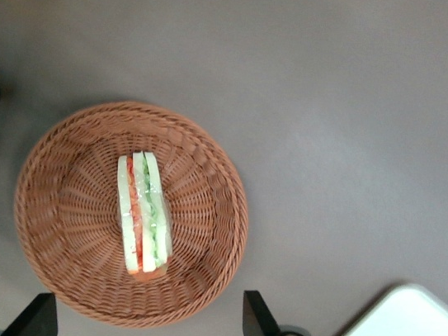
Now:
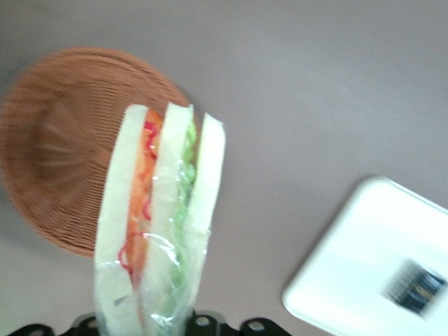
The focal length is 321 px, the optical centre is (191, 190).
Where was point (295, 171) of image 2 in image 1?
[330, 262]
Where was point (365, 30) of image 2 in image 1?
[425, 141]
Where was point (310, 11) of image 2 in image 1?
[376, 112]
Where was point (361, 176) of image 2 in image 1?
[394, 279]
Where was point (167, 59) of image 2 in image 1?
[224, 127]
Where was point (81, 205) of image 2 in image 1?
[95, 258]
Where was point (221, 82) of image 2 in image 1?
[274, 161]
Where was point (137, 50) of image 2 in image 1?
[194, 112]
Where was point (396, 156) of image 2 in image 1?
[432, 266]
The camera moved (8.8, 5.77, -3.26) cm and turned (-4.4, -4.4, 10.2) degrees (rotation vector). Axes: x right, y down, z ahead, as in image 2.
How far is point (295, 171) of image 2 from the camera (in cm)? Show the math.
Same point in image 1: (330, 262)
Lens distortion: small
Without the rotation = (330, 262) rotated by (4.4, 4.4, -10.2) degrees = (367, 210)
Parallax in x = 367 - 295 = 72 px
Pixels from centre = 367 - 191 = 176 px
Depth = (focal length * move right - pixels from centre * move ahead) / parallax = (321 * 8.8 - 176 * (-3.26)) / 72 = (2824.8 - (-573.76)) / 72 = 3398.56 / 72 = 47.2 cm
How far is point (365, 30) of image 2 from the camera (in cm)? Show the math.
Same point in image 1: (425, 141)
Lens distortion: small
Without the rotation = (425, 141) rotated by (4.4, 4.4, -10.2) degrees = (454, 65)
Parallax in x = 454 - 365 = 89 px
Pixels from centre = 454 - 191 = 263 px
Depth = (focal length * move right - pixels from centre * move ahead) / parallax = (321 * 8.8 - 263 * (-3.26)) / 89 = (2824.8 - (-857.38)) / 89 = 3682.18 / 89 = 41.4 cm
